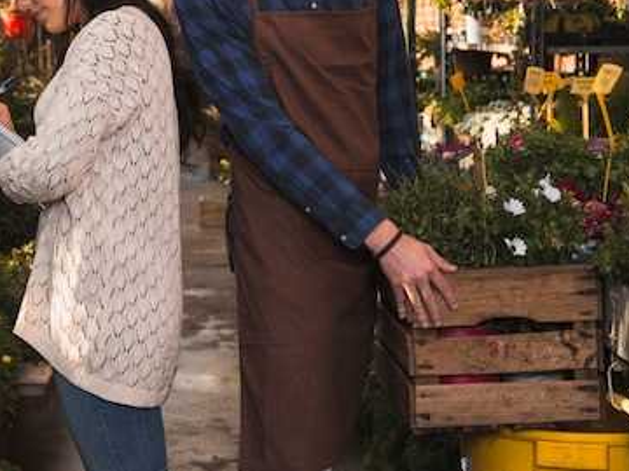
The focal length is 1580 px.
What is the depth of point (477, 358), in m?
2.76
